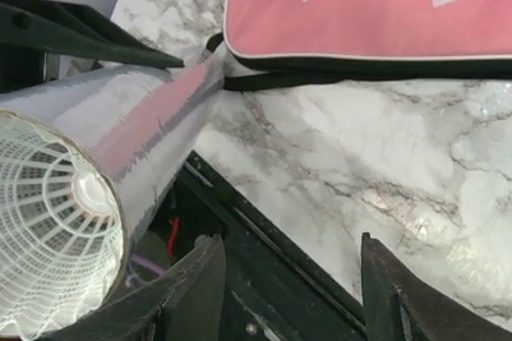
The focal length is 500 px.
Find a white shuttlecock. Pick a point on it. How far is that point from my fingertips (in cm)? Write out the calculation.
Where the fingertips would meet: at (291, 250), depth ≈ 14.9 cm
White shuttlecock: at (12, 235), depth ≈ 15.2 cm
Forward = object depth - fingertip depth = 15.2 - 14.9 = 0.3 cm
Right of the fingertips ≈ -8.6 cm
Down from the fingertips ≈ -0.4 cm
Straight-line distance = sqrt(forward^2 + right^2 + down^2) = sqrt(0.3^2 + (-8.6)^2 + (-0.4)^2) = 8.6 cm
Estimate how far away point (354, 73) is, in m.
0.437
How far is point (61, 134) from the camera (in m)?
0.124
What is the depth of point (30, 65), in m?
0.288
